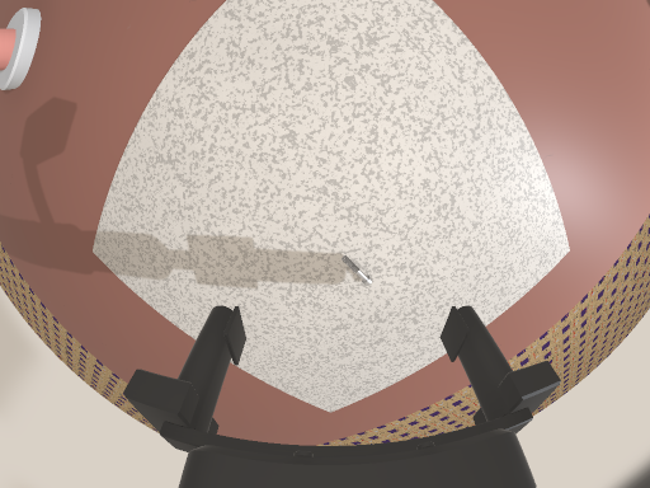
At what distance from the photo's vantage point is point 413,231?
0.147 meters

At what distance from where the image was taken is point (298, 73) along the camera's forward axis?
109 mm

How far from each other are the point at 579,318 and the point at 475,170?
2449mm

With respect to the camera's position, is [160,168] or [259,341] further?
[259,341]

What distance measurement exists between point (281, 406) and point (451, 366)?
191mm

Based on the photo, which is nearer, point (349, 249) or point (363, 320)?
point (349, 249)

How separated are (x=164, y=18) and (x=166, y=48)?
24 millimetres

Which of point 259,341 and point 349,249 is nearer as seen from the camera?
point 349,249

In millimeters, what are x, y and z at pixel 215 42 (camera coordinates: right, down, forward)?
(-60, -109, 98)

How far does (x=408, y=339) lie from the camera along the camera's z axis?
0.625ft

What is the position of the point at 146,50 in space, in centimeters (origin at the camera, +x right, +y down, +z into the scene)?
(-11.0, -11.9, 9.6)

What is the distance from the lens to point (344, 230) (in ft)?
0.486

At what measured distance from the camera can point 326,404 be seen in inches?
9.52

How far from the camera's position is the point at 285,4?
90 mm

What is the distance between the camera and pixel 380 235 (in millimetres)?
149

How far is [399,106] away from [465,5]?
83 millimetres

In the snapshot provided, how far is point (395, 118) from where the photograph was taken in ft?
0.389
